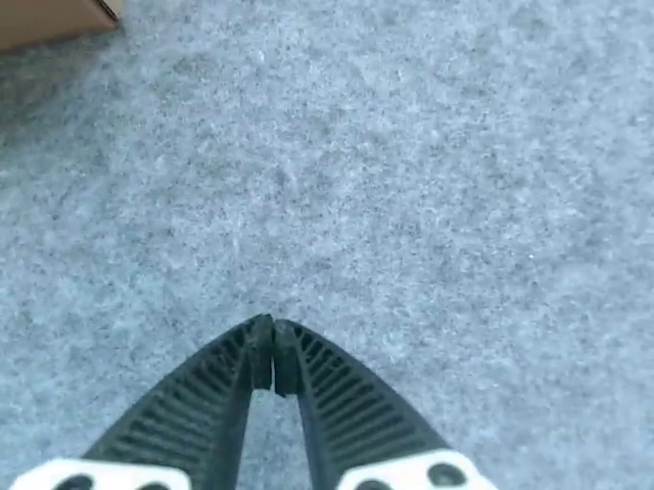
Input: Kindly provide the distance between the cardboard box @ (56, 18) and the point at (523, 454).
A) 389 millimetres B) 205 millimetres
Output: B
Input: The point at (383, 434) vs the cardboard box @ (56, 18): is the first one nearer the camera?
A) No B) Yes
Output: B
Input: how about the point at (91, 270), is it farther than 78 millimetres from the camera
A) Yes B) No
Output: A
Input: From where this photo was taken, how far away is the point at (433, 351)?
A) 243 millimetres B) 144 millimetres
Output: B
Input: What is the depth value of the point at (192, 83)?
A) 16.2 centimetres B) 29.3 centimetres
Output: A
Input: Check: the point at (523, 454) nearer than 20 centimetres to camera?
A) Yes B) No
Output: A
